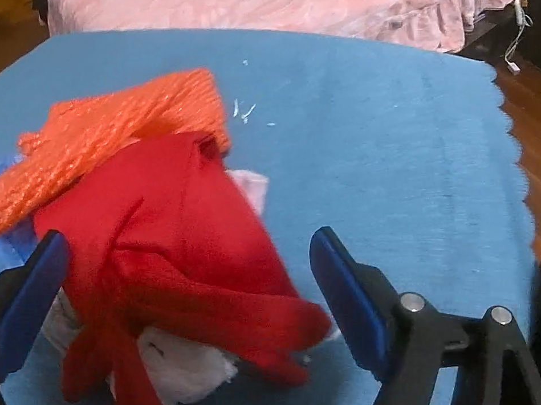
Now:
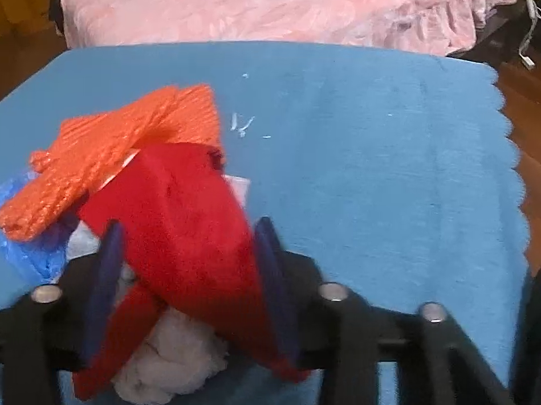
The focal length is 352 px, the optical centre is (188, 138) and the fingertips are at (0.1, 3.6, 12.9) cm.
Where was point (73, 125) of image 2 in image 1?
[67, 106]
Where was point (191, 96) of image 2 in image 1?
[191, 80]
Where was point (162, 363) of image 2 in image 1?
[168, 369]
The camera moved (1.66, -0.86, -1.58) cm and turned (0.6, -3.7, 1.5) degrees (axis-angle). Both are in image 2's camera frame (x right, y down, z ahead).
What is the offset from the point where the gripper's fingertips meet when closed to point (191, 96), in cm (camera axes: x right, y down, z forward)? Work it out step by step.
In image 1: (191, 80)
Lens distortion: small
Without the rotation = (191, 80) rotated by (-0.6, 3.7, -1.5) degrees = (212, 83)
Disparity in x = 212 − 191 = 21 px
Pixels from centre = 212 − 188 = 24 px
Depth = (focal length × move right − pixels from centre × move ahead) ÷ disparity = (352 × 1.66 − 24 × (-1.58)) ÷ 21 = (584.32 − (-37.92)) ÷ 21 = 622.24 ÷ 21 = 29.6 cm
Right of the camera = (x − centre x) × depth ÷ focal length = (191 − 188) × 29.6 ÷ 352 = 0.3 cm
Down from the camera = (y − centre y) × depth ÷ focal length = (96 − 138) × 29.6 ÷ 352 = -3.5 cm
Offset = (right, down, depth) − fingertips = (0.3, -3.5, 29.6) − (0.1, 3.6, 12.9) = (0.2, -7.1, 16.7) cm
Is that point where the fingertips would close? no
